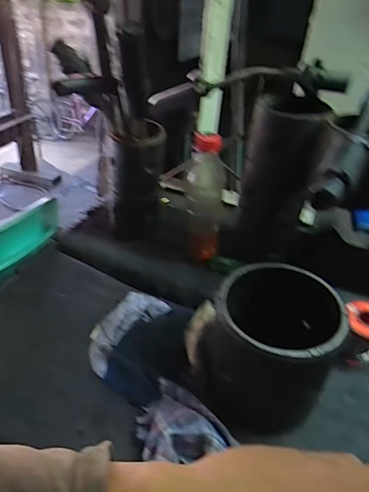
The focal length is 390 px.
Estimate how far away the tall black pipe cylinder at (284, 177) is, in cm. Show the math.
Edges: (290, 94), (264, 259)
Real size ~ 22.2 cm
Size in the image = sqrt((290 - 264)**2 + (259 - 94)**2) = 167 px
Distance from the camera = focal length * real size / size in the image = 390 * 22.2 / 167 = 51.8 cm
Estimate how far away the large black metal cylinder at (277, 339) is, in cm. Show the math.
Edges: (267, 262), (267, 435)
Real size ~ 17.0 cm
Size in the image = 435 - 262 = 173 px
Distance from the camera = focal length * real size / size in the image = 390 * 17.0 / 173 = 38.3 cm
